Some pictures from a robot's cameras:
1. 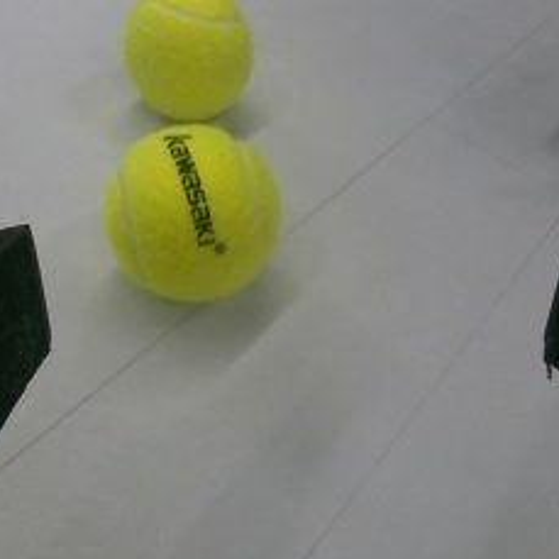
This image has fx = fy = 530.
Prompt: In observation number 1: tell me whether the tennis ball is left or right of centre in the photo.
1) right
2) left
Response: 2)

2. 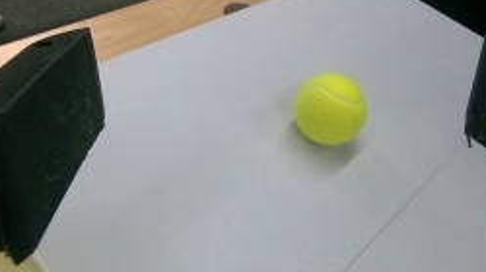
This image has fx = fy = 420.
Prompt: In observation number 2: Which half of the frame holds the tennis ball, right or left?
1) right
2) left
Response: 1)

